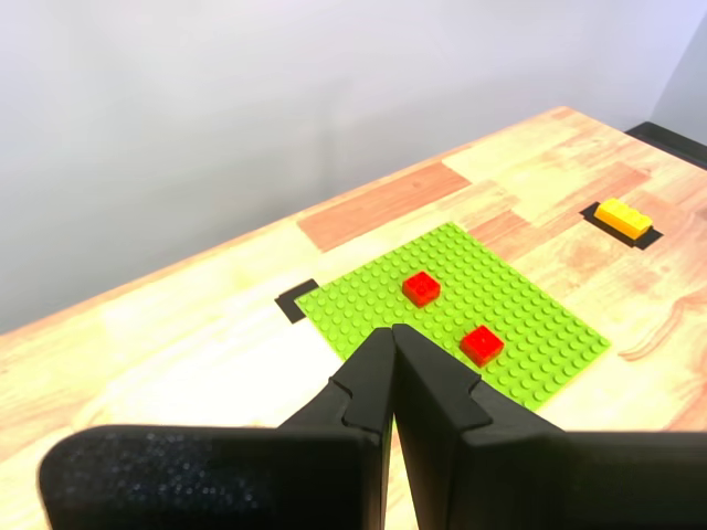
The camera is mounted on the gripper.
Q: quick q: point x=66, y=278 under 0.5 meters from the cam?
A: no
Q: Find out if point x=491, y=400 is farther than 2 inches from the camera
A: yes
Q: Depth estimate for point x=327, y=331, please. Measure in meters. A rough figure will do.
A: About 0.48 meters.
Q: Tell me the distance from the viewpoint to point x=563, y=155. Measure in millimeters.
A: Point x=563, y=155 sits about 759 millimeters away.
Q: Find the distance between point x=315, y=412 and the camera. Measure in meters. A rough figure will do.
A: Depth: 0.06 meters.
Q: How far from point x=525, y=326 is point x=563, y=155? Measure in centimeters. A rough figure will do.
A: Approximately 42 centimeters.
